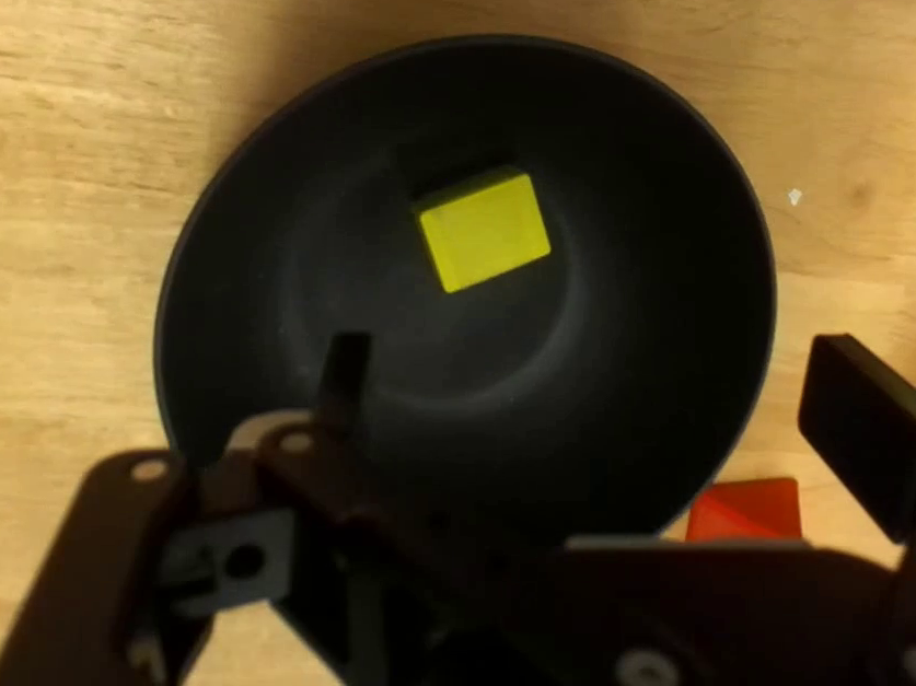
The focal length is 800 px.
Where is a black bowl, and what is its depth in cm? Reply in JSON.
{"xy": [564, 383], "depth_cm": 27.7}
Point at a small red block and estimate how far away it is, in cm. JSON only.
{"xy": [749, 509], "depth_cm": 32.7}
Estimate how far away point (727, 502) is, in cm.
32.8
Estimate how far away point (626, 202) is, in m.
0.248
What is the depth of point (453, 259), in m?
0.249
